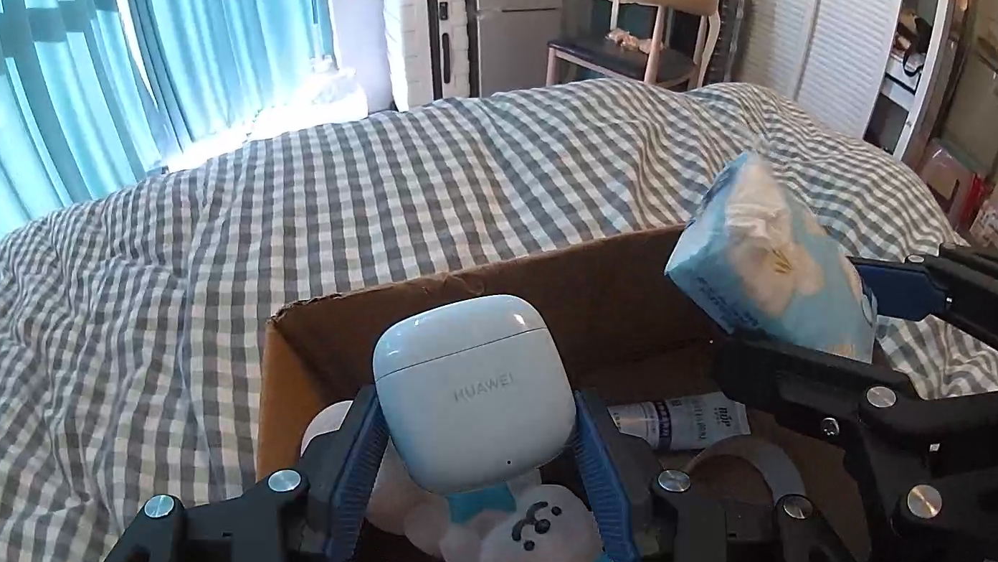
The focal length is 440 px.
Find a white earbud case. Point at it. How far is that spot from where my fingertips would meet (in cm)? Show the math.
Where the fingertips would meet: at (477, 400), depth ≈ 13.1 cm
White earbud case: at (473, 389), depth ≈ 10.4 cm
Forward = object depth - fingertip depth = 10.4 - 13.1 = -2.7 cm
Right of the fingertips ≈ -0.1 cm
Down from the fingertips ≈ -1.0 cm
Straight-line distance = sqrt(forward^2 + right^2 + down^2) = sqrt((-2.7)^2 + (-0.1)^2 + (-1.0)^2) = 2.9 cm
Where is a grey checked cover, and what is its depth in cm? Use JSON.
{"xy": [279, 224], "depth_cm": 31.5}
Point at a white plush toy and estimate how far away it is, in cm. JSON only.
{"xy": [530, 547], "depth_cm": 11.2}
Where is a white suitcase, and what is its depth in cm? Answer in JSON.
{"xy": [423, 37], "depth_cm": 150.5}
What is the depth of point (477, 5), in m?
1.50
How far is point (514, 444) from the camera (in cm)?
10.1
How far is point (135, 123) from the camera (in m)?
1.29
